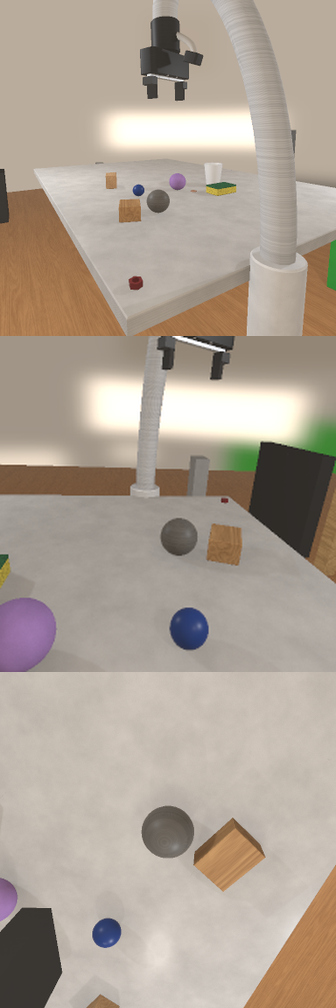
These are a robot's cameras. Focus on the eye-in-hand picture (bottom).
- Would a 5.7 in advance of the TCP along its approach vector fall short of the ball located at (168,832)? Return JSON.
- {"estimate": true}
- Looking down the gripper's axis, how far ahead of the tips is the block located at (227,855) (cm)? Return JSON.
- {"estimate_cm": 26.6}
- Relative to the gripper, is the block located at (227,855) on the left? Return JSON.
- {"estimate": false}
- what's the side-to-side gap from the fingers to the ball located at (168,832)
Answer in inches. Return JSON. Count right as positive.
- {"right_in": -1.5}
